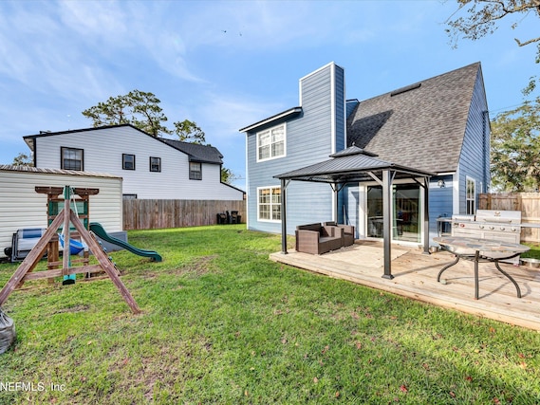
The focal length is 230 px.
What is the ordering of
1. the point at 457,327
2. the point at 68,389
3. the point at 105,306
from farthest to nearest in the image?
1. the point at 105,306
2. the point at 457,327
3. the point at 68,389

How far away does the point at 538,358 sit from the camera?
240 cm

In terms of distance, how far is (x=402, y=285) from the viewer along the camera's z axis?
4.07 m

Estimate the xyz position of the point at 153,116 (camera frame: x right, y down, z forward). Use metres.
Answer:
(-12.72, -9.41, 24.80)

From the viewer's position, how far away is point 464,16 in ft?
30.9

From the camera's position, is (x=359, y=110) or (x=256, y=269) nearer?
(x=256, y=269)

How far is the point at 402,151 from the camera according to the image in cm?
812

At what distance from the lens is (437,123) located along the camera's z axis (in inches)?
322

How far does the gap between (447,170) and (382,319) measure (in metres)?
5.51

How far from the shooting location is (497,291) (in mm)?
3765

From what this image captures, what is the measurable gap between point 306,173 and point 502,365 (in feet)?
15.4

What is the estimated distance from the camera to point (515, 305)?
3.25 m

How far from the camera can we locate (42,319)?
10.4 ft

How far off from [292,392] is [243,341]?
86 cm

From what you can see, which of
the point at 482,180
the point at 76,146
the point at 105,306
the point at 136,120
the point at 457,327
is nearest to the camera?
the point at 457,327

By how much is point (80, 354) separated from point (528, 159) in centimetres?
2446

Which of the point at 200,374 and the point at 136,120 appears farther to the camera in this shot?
the point at 136,120

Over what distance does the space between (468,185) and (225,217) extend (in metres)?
13.5

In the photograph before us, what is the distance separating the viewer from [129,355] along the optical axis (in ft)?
8.08

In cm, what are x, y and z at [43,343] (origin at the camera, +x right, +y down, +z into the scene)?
(-263, 163, 262)

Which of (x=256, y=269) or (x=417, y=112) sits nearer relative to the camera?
(x=256, y=269)

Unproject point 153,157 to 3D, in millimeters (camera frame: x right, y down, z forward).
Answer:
(-8399, -3215, 16378)

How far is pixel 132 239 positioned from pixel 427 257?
35.6ft
